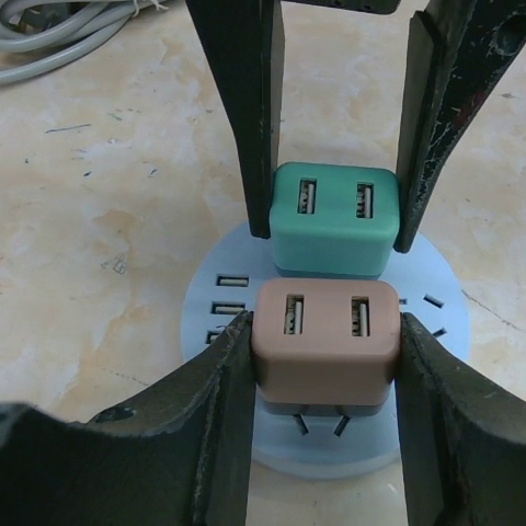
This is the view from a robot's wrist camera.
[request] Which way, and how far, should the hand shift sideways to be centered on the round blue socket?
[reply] 0.002 metres to the left
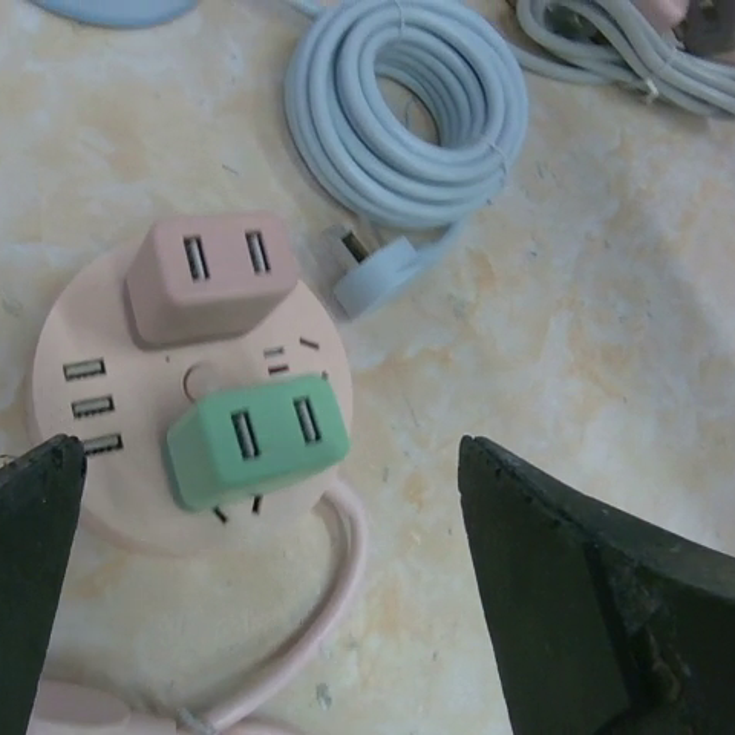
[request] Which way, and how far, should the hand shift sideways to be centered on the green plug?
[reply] 0.002 metres to the left
